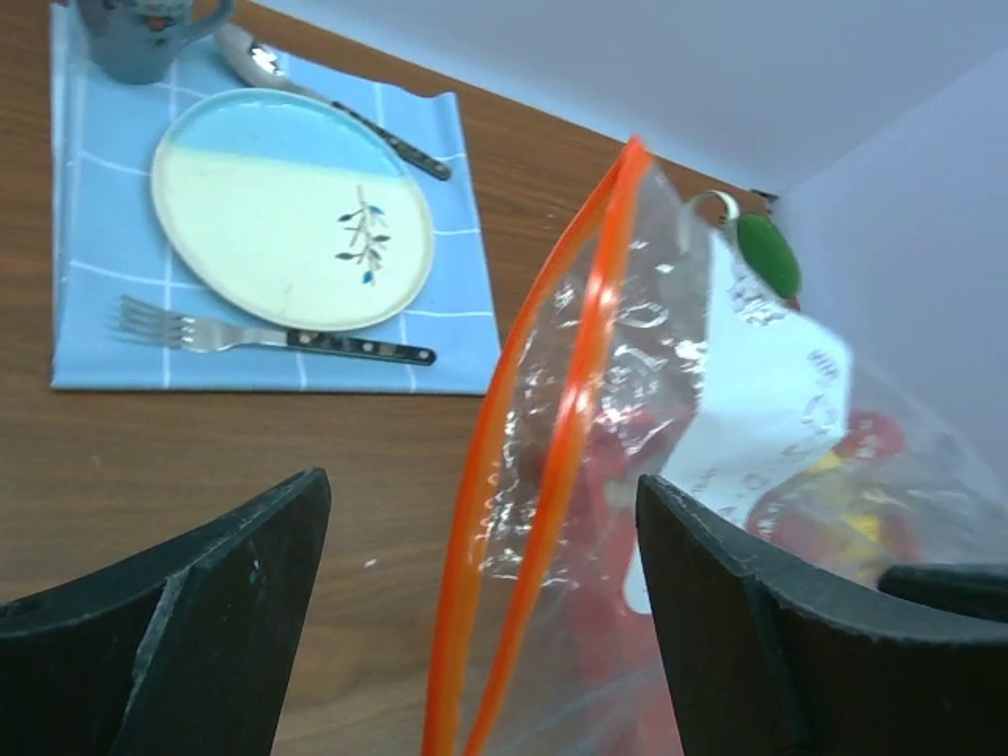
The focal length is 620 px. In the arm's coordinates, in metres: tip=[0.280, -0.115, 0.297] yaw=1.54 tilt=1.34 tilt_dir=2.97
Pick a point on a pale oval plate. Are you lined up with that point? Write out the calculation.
Pale oval plate: pixel (285, 203)
Going straight down, the gripper lands at: (249, 601)
Offset right in the image ≈ -0.027 m, ignoring height (the point only appears right of the landing spot because of the viewpoint)
Offset up in the image ≈ 0.278 m
Image right, in the arm's axes = (cos(yaw), sin(yaw)) = (cos(1.54), sin(1.54)) = (0.031, 1.000)
Image up, in the arm's axes = (-sin(yaw), cos(yaw)) = (-1.000, 0.031)
Move = offset right · image right + offset up · image up = -0.027 · (0.031, 1.000) + 0.278 · (-1.000, 0.031) = (-0.279, -0.018) m
Target = tip + move = (0.280, -0.115) + (-0.279, -0.018) = (0.001, -0.133) m
Length of the move = √((-0.279)² + (-0.018)²) = 0.280 m
Lined up (within 0.02 m)? 0.280 ≥ 0.02, so no
